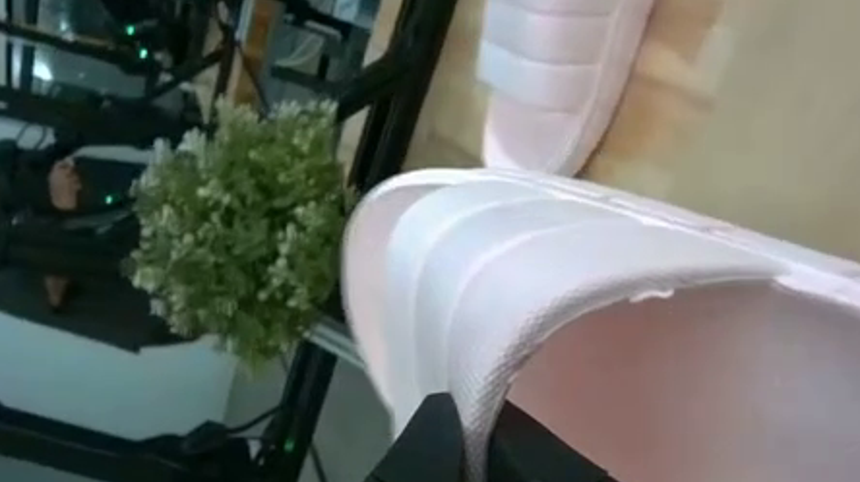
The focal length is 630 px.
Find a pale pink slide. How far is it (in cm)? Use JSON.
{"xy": [566, 14], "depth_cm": 30.7}
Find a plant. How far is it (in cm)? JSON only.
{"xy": [243, 198], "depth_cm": 39.2}
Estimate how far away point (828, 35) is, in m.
0.235
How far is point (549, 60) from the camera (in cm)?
31.9
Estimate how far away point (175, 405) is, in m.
3.831
